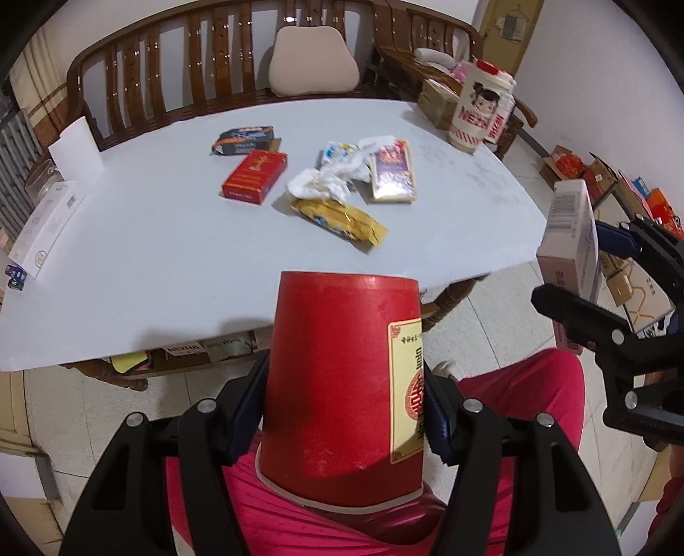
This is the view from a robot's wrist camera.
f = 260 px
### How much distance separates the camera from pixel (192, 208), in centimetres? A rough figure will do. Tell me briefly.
The estimated depth of pixel (192, 208) from the camera is 29 centimetres.

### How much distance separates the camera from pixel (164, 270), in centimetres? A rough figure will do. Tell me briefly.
The estimated depth of pixel (164, 270) from the camera is 25 centimetres.

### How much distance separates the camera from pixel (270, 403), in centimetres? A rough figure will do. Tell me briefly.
The estimated depth of pixel (270, 403) from the camera is 8 centimetres.

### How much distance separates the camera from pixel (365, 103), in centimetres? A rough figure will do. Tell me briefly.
The estimated depth of pixel (365, 103) from the camera is 48 centimetres.

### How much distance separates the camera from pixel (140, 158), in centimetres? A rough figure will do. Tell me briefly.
The estimated depth of pixel (140, 158) from the camera is 34 centimetres.

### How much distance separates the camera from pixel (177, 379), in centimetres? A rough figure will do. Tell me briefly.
The estimated depth of pixel (177, 379) from the camera is 64 centimetres.

